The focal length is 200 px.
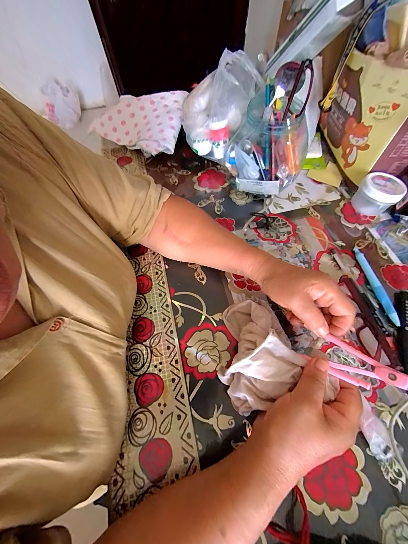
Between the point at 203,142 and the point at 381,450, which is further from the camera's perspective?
the point at 203,142

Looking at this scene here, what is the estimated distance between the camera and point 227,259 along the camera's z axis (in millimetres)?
281

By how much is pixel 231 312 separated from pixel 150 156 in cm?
41.1

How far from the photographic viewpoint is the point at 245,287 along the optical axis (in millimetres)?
325

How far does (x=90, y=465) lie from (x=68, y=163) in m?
0.293

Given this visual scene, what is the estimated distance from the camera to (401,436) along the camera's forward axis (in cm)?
23.1

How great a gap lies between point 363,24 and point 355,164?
194 millimetres

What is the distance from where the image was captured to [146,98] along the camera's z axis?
1.540 feet

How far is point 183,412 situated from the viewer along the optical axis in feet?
0.819

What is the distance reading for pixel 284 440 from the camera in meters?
0.171

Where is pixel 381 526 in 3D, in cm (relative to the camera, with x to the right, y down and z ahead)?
(17.5, 25.1, 20.0)

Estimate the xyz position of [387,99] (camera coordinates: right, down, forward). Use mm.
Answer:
(278, -262, 308)

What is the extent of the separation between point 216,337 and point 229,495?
0.154 meters

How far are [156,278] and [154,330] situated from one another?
0.086 metres

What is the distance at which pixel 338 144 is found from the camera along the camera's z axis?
1.366 feet

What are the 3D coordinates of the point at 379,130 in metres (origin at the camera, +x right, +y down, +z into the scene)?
(0.290, -0.235, 0.336)

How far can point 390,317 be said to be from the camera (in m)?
0.291

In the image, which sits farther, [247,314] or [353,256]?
[353,256]

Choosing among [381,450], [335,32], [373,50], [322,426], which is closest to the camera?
[322,426]

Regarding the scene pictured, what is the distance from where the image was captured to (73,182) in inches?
8.41

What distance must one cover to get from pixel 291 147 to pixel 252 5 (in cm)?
126.4

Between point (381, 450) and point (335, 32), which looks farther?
point (335, 32)

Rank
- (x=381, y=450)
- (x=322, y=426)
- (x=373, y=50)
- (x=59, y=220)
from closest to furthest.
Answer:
1. (x=322, y=426)
2. (x=59, y=220)
3. (x=381, y=450)
4. (x=373, y=50)
